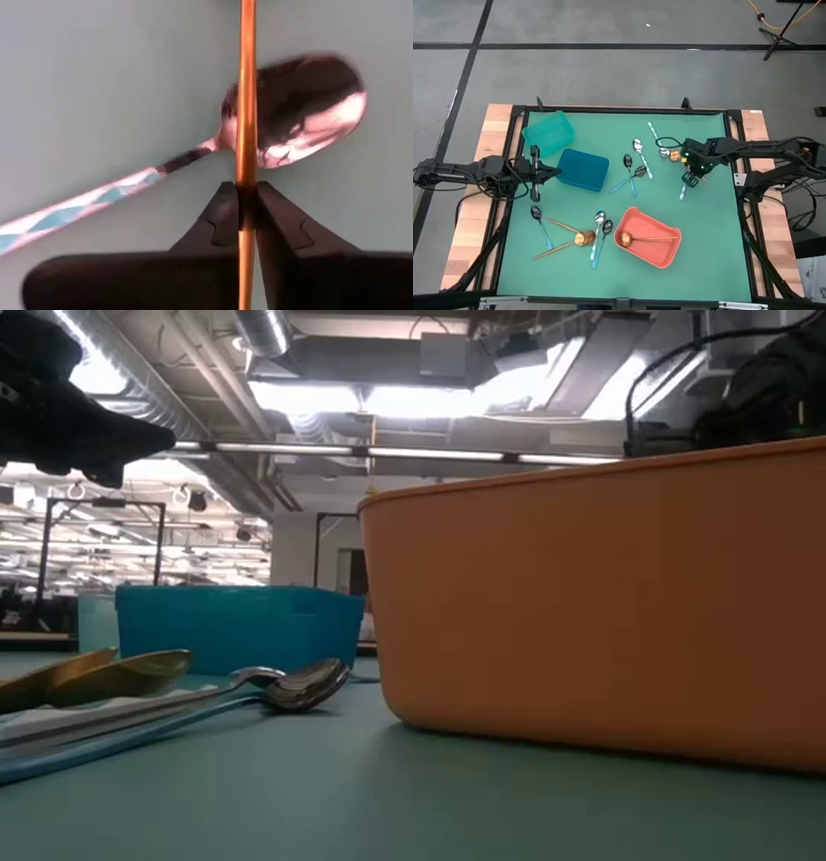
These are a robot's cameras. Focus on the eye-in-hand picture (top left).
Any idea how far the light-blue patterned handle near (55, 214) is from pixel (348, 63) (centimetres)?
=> 13 centimetres
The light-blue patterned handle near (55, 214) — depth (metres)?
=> 0.12 metres
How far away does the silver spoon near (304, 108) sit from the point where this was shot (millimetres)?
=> 100 millimetres
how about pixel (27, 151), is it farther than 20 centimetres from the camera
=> no
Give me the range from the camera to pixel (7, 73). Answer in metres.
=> 0.11 metres
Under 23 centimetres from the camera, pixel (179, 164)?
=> yes
